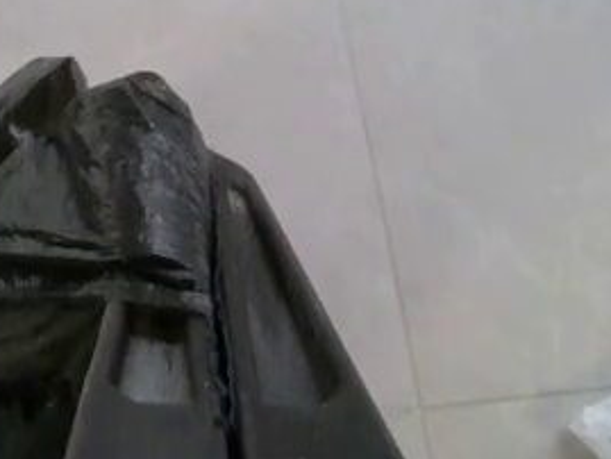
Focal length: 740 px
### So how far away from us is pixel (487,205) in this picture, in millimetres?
563 millimetres

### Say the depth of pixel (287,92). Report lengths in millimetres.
585 millimetres

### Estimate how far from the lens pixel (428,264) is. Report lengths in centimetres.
56.5 centimetres

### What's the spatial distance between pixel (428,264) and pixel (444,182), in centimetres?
6.1 centimetres

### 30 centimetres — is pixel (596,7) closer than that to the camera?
no

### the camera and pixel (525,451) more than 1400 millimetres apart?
no

